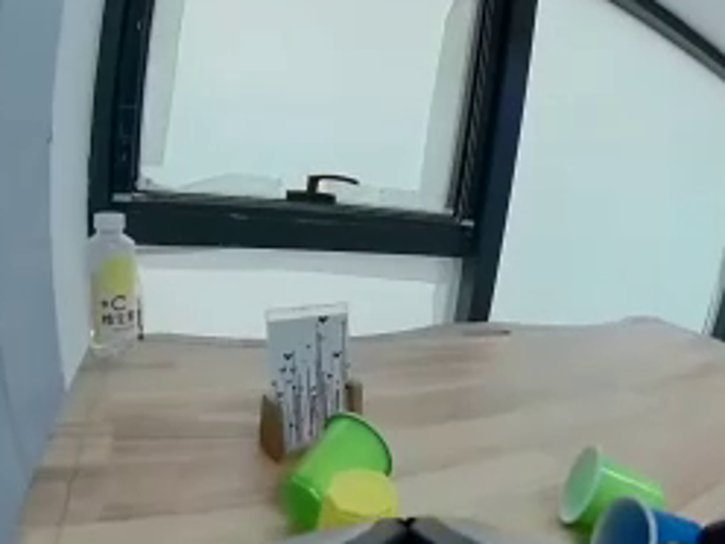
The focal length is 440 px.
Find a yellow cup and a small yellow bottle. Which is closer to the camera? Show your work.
Yellow cup: at (358, 498), depth ≈ 26.5 cm
Small yellow bottle: at (109, 250), depth ≈ 51.9 cm
Comparison: 26.5 < 51.9
Closer: yellow cup
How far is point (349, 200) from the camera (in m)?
1.05
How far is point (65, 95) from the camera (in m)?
0.52
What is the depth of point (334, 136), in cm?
100.8
